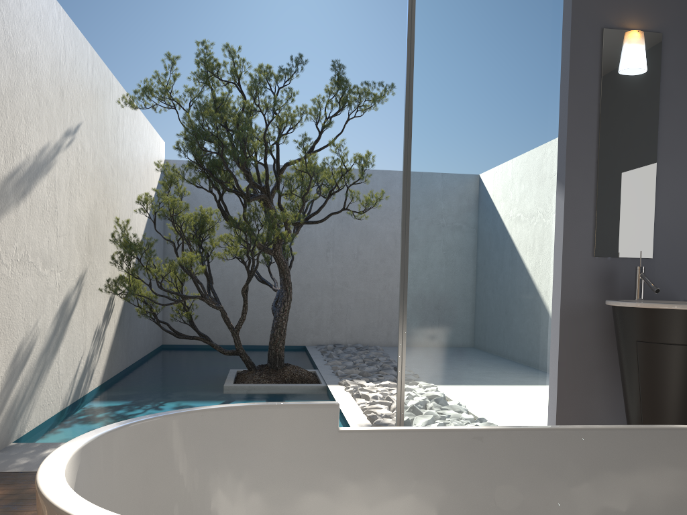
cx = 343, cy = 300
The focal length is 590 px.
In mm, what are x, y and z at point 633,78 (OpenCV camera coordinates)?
(1629, -1250, 3332)

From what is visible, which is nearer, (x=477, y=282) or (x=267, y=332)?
(x=477, y=282)

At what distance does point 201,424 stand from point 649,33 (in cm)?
331

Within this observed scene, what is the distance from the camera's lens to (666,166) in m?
3.39

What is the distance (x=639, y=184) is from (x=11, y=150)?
12.1ft

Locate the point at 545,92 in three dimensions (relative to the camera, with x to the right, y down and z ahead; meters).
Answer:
(1.16, -1.19, 3.40)

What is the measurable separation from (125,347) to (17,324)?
9.57 feet

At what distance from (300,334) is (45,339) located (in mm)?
5189

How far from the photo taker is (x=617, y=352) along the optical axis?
134 inches

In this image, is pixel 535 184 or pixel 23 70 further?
pixel 23 70

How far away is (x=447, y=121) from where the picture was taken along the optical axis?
131 inches

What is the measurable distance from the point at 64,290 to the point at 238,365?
3.01 metres

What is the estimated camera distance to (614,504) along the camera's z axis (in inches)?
67.4

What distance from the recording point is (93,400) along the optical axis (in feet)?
16.8

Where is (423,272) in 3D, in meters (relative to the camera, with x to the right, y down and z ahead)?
(0.45, -0.16, 3.35)

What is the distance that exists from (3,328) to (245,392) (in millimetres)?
2500

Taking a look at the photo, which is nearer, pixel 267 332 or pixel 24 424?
pixel 24 424

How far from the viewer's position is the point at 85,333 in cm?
509

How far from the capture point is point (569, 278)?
334 cm

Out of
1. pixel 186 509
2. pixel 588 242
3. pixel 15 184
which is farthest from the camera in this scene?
pixel 15 184

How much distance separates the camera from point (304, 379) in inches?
238

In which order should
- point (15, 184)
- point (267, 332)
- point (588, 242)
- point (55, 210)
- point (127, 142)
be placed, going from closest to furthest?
point (588, 242) → point (15, 184) → point (55, 210) → point (127, 142) → point (267, 332)

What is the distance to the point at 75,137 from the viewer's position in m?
4.72
